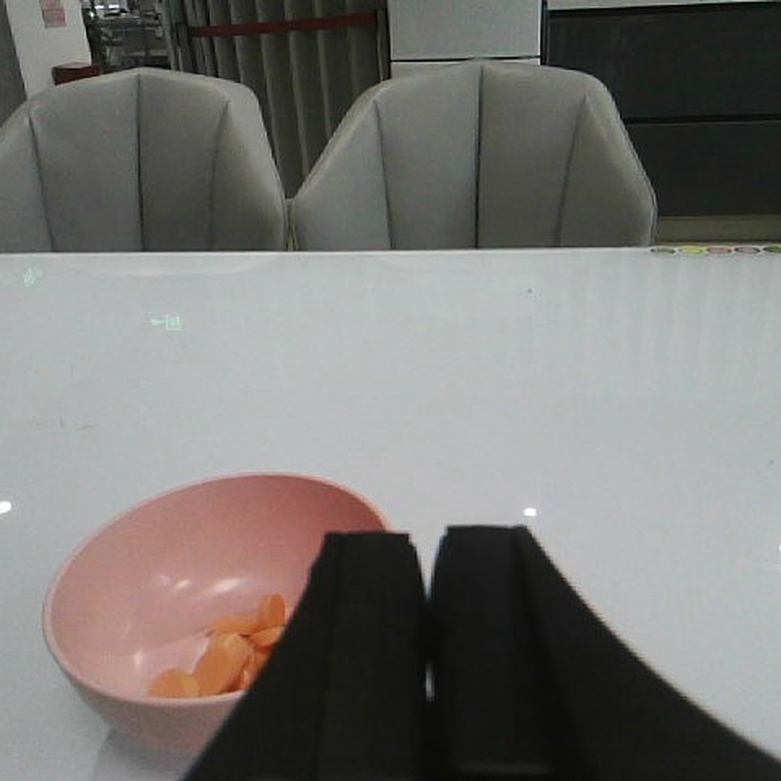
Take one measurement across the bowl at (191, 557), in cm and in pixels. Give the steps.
True span ~ 13.4 cm
Opposite edges: (91, 705), (283, 474)
Span in the image = sqrt((283 - 91)**2 + (705 - 474)**2) = 300 px
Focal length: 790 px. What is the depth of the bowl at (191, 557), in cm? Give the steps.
Depth = focal length * true span / span in the image = 790 * 13.4 / 300 = 35.3 cm
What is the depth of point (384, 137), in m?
1.088
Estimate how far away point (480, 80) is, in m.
1.099
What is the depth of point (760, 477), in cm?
46.3
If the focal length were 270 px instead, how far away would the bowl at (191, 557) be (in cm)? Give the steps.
Depth = focal length * true span / span in the image = 270 * 13.4 / 300 = 12.1 cm
